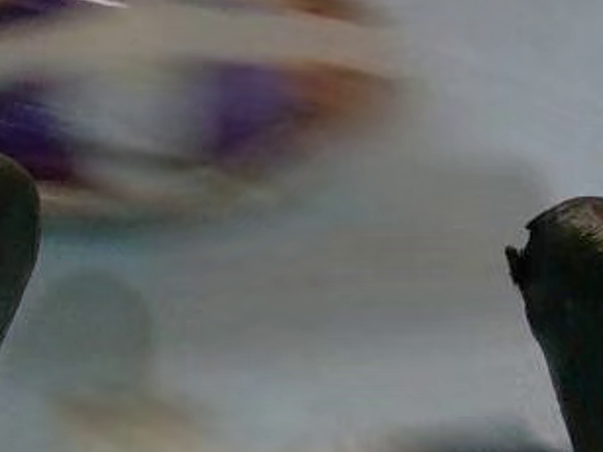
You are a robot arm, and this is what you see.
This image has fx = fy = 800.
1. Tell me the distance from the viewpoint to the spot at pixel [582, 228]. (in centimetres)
About 9.5 cm.
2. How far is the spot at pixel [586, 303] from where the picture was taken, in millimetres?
The spot at pixel [586, 303] sits about 92 mm away.
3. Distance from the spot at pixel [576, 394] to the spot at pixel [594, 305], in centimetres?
Around 1.2 cm.
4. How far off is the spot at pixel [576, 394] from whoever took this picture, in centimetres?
It's roughly 9.5 cm from the lens.
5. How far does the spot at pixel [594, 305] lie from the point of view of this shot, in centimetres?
9.0 cm.
